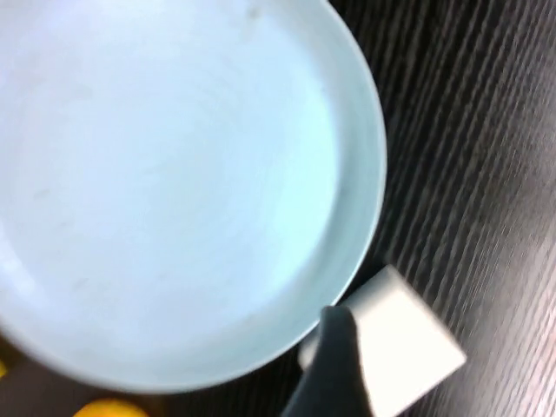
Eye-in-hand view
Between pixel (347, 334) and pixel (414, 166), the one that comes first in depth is pixel (347, 334).
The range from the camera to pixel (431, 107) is 221mm.
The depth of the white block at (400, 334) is 217mm.
